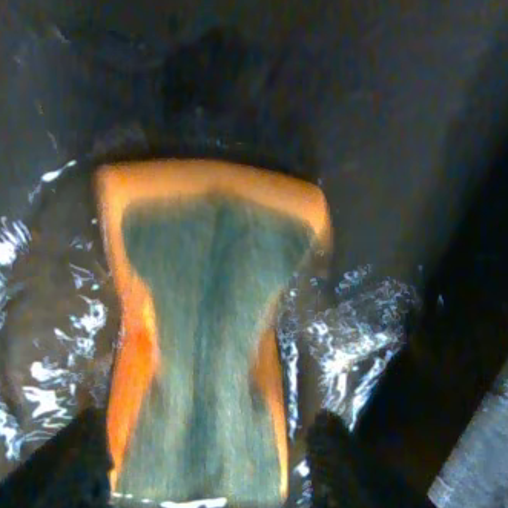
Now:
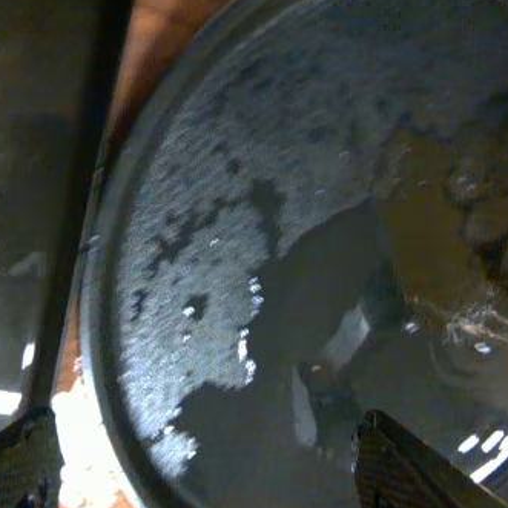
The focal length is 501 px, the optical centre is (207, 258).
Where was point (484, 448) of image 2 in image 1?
out of view
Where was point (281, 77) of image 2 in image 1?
out of view
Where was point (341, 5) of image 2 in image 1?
out of view
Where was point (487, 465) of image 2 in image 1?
out of view
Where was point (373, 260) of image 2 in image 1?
out of view
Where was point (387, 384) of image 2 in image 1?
out of view
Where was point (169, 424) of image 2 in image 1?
out of view
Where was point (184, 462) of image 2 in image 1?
out of view
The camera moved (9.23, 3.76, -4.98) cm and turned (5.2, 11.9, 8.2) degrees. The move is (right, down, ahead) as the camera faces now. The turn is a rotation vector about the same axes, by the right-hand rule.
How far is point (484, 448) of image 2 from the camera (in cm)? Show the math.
Match in image 1: out of view, so can't triangulate
Depth by eye ~ 32.1 cm
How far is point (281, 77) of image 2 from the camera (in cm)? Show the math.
Match in image 1: out of view, so can't triangulate
Depth by eye ~ 22.5 cm
